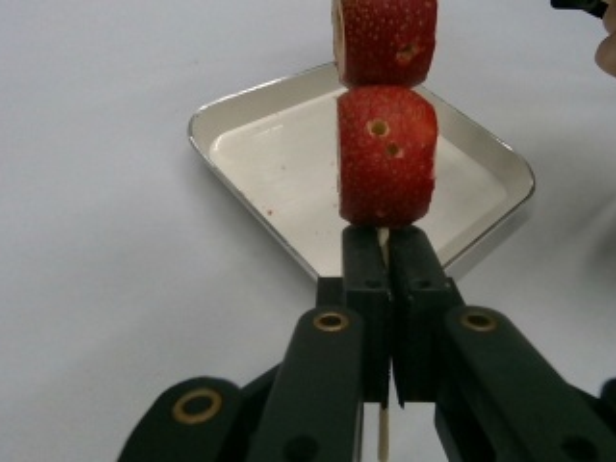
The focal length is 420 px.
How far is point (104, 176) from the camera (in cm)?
20.9
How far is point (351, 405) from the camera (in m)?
0.053
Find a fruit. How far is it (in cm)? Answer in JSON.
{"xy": [385, 116], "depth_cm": 8.3}
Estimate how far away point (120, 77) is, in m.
0.260
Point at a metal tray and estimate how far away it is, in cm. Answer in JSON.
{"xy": [260, 131], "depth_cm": 24.4}
